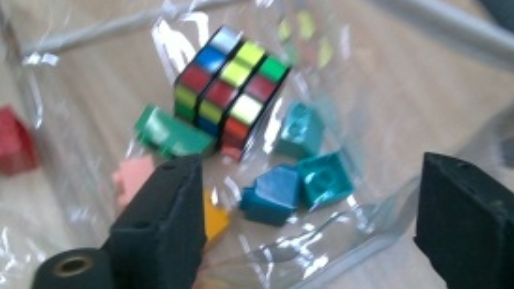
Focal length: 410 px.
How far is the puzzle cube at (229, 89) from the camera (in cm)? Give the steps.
Real size ≈ 6.7 cm
Edge pixels: (201, 129), (260, 47)
Apparent size = √((260 − 201)² + (129 − 47)²) = 101 px
Depth = focal length × real size ÷ apparent size = 410 × 6.7 ÷ 101 = 27.2 cm
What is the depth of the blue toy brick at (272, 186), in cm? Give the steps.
Real size ≈ 3.9 cm
Edge pixels: (264, 221), (278, 165)
Apparent size = √((278 − 264)² + (221 − 165)²) = 58 px
Depth = focal length × real size ÷ apparent size = 410 × 3.9 ÷ 58 = 27.6 cm
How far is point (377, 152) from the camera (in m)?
0.33
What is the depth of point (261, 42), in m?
0.34
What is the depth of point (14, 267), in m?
0.24
